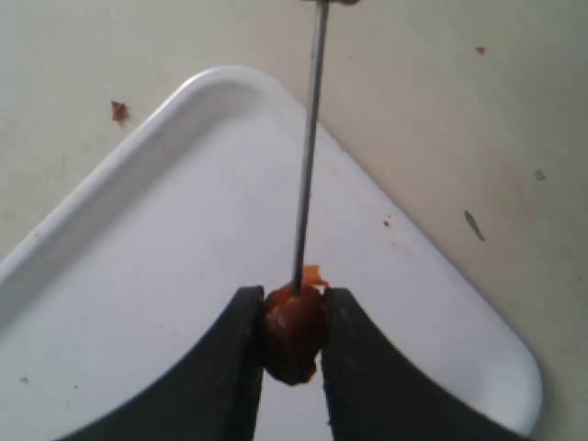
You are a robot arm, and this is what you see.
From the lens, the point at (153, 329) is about 20 centimetres away.
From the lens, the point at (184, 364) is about 8 centimetres away.
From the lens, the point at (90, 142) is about 20 centimetres away.
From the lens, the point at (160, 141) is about 19 centimetres away.
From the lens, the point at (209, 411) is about 7 centimetres away.
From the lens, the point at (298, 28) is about 19 centimetres away.
